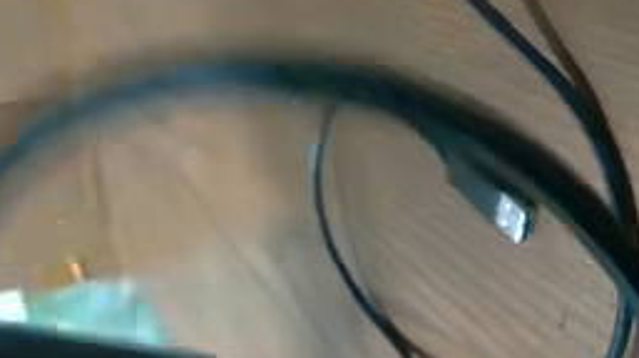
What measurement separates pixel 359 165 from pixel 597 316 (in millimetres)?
145

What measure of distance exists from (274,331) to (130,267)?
0.46m

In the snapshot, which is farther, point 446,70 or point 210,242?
point 210,242

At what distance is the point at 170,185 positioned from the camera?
0.66 m

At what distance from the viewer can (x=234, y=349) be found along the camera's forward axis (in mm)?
606

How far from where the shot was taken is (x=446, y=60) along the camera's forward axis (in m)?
0.27

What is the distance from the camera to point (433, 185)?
290 mm

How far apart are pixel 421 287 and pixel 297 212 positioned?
0.12 meters

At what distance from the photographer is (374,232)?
0.35 metres

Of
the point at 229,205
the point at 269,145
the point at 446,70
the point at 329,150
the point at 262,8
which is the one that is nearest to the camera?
the point at 446,70

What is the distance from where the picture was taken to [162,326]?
2.737ft

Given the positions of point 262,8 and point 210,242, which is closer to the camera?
point 262,8

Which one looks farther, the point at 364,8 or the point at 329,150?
the point at 329,150

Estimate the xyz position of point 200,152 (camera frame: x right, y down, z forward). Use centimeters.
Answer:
(-7.4, -1.6, 55.7)

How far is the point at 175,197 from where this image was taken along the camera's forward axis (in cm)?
65.1

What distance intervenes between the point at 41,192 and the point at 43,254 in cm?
7.6

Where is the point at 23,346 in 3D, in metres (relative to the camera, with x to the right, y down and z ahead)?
(-0.037, 0.022, 0.110)

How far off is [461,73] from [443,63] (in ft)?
0.03

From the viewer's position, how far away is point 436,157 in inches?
11.14

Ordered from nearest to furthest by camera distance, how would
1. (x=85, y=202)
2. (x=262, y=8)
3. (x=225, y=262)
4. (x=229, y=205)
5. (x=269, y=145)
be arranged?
(x=262, y=8), (x=269, y=145), (x=229, y=205), (x=225, y=262), (x=85, y=202)

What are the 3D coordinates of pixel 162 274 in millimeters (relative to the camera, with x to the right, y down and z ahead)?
(-137, 88, 769)

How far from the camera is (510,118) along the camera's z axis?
239 mm

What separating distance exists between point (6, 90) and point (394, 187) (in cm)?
65.8
